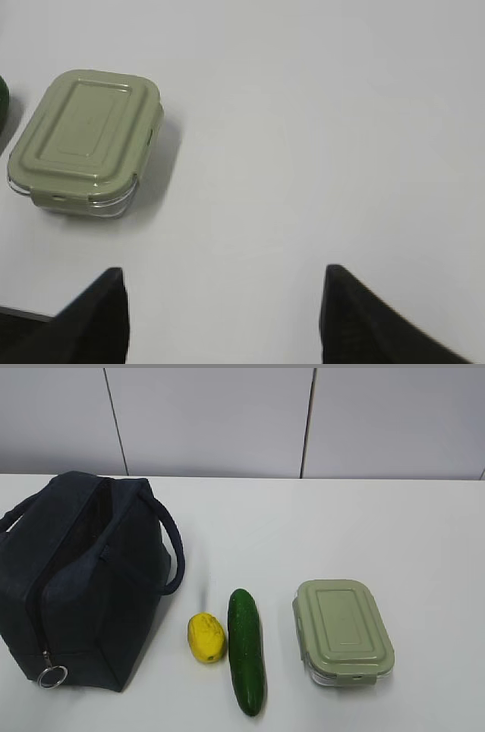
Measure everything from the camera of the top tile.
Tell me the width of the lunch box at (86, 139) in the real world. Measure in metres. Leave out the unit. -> 0.107
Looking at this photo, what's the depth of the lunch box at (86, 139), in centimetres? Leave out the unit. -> 37.1
